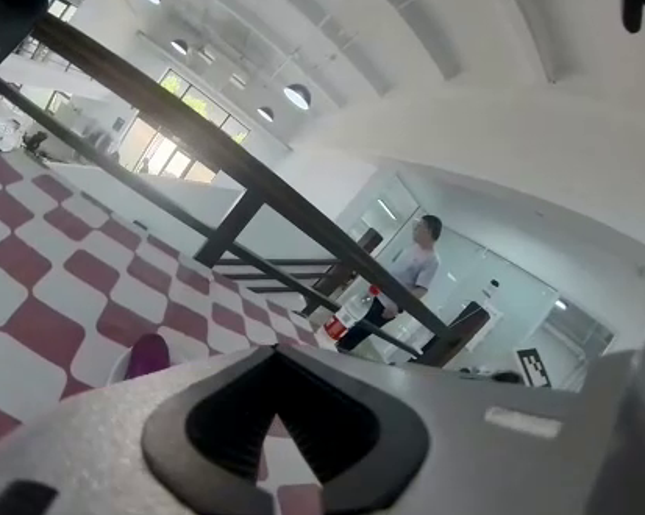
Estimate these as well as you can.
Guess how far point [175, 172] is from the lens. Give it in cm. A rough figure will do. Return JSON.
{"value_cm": 438}
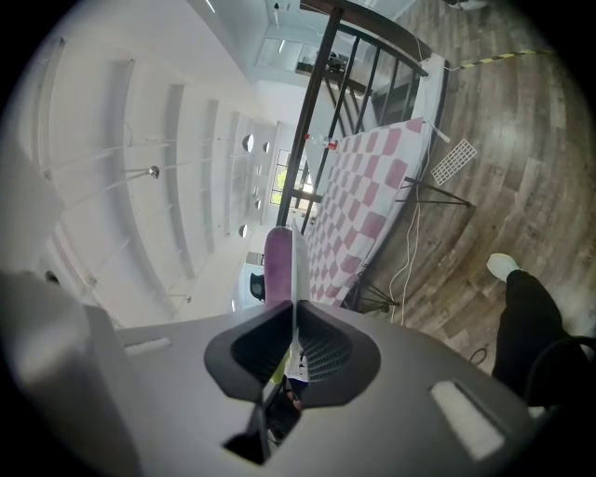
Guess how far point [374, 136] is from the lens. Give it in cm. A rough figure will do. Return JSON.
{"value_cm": 44}
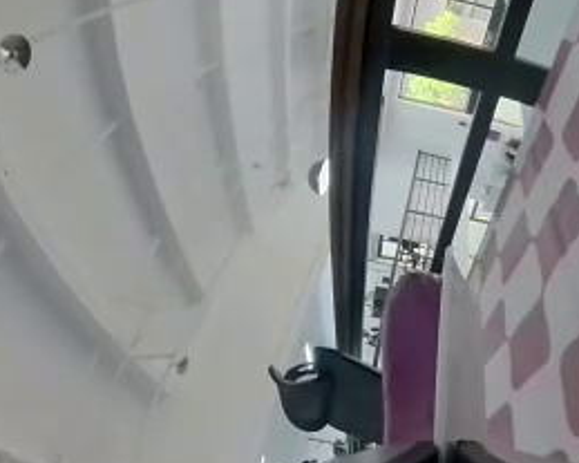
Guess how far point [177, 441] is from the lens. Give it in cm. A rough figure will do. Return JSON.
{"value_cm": 395}
